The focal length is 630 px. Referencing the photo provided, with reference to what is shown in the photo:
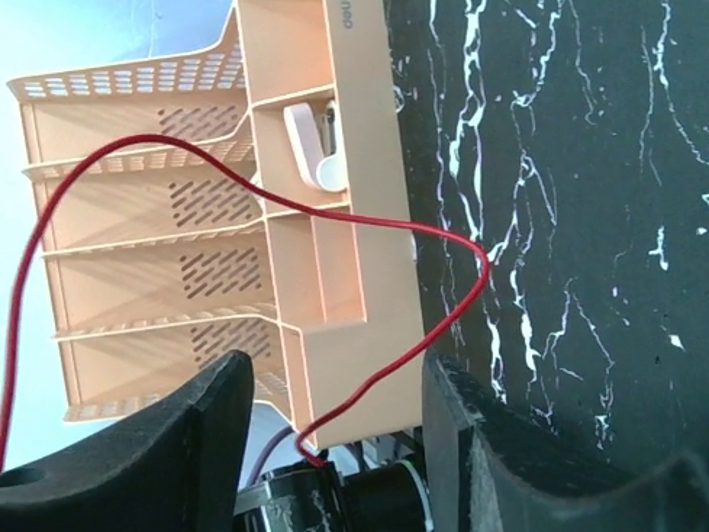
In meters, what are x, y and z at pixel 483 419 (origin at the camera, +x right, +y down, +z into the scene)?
(0.020, 0.024, 0.096)

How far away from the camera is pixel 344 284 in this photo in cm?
44.5

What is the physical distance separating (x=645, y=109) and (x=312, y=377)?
263mm

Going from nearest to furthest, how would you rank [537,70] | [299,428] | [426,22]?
[537,70], [426,22], [299,428]

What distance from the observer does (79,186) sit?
661 millimetres

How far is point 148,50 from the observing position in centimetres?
68.7

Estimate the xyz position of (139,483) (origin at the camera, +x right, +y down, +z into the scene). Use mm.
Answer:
(-25, 26, 73)

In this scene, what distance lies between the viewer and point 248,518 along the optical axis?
0.406 m

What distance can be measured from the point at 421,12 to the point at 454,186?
0.109m

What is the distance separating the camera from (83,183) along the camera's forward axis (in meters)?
0.662

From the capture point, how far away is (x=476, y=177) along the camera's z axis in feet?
1.147

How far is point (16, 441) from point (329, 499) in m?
0.419

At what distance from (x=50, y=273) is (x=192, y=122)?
21.9cm

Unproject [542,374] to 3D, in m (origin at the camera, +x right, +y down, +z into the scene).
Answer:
(0.095, 0.055, 0.312)

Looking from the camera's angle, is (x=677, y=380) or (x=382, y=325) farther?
(x=382, y=325)

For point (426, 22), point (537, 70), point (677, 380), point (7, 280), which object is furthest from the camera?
point (7, 280)

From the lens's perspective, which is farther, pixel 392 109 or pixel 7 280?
pixel 7 280

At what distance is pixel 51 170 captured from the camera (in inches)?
24.90

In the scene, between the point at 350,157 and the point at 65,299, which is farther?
the point at 65,299

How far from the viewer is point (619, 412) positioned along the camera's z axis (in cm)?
26.2

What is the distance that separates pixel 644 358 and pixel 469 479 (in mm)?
195

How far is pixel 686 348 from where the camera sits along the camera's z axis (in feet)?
0.738

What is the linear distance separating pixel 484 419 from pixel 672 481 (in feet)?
0.209
